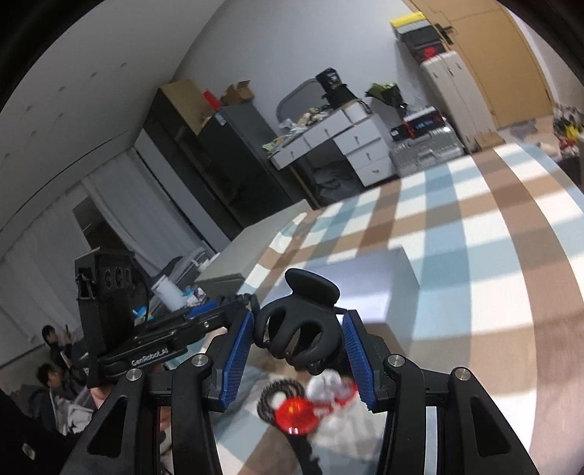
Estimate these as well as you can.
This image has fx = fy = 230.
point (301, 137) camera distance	5.8 feet.
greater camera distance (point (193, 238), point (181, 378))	Point (193, 238).
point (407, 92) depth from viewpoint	5.0 feet.
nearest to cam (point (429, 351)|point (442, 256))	Point (429, 351).
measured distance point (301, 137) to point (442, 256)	5.7 feet.
